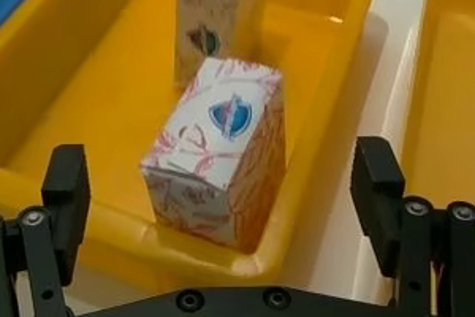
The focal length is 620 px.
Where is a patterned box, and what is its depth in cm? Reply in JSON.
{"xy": [212, 168], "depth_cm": 22.2}
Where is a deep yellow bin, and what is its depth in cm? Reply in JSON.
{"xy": [75, 70], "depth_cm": 39.7}
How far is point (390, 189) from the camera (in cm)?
16.4
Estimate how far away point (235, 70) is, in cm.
25.2
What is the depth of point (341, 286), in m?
0.31
